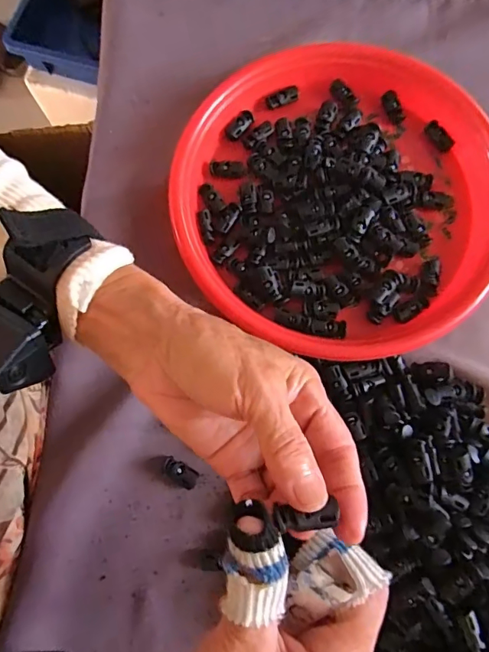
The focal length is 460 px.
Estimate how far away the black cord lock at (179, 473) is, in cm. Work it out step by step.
Endpoints: (163, 462), (196, 484)
True size ≈ 2.8 cm
Apparent size = sqrt((196 - 163)^2 + (484 - 462)^2) = 40 px
Distance = focal length * true size / apparent size = 460 * 2.8 / 40 = 32.2 cm
